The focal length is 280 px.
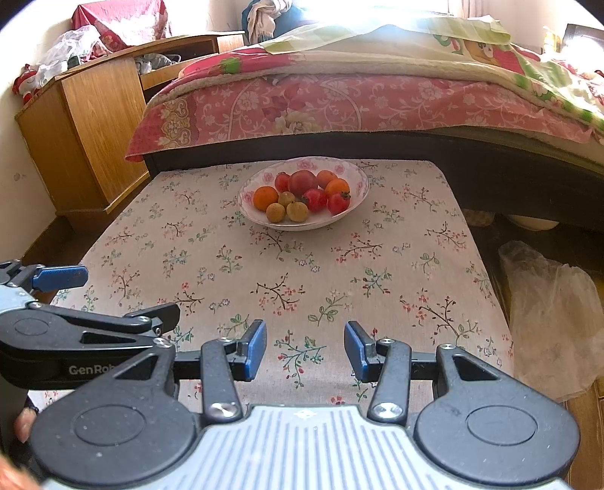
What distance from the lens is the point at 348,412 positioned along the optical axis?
0.058 m

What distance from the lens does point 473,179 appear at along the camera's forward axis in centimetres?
45.6

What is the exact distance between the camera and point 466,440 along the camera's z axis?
1.66 inches

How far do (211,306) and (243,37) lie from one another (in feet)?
6.257

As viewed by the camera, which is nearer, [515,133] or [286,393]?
[286,393]

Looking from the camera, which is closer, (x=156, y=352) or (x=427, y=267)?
(x=156, y=352)

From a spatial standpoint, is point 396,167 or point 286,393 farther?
point 396,167

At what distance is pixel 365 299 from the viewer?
276 millimetres

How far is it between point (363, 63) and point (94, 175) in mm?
860

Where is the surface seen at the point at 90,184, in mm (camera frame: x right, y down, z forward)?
(-737, -266, 740)

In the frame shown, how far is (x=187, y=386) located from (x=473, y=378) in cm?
23.8

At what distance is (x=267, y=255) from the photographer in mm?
340

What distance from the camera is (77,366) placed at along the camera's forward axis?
3.00 inches

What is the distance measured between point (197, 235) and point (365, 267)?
23.8 centimetres

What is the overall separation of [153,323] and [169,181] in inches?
18.70

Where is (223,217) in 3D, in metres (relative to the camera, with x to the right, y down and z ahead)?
(-0.121, -0.066, 0.408)

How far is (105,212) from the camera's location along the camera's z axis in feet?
2.582

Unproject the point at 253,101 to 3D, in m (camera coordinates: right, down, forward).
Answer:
(-0.095, -0.296, 0.456)

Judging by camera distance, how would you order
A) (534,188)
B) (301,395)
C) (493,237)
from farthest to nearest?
(493,237) → (534,188) → (301,395)

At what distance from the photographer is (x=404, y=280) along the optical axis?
0.932 feet

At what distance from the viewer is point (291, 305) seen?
283 mm

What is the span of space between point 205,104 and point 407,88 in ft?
1.260

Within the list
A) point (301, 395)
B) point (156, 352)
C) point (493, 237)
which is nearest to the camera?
point (156, 352)
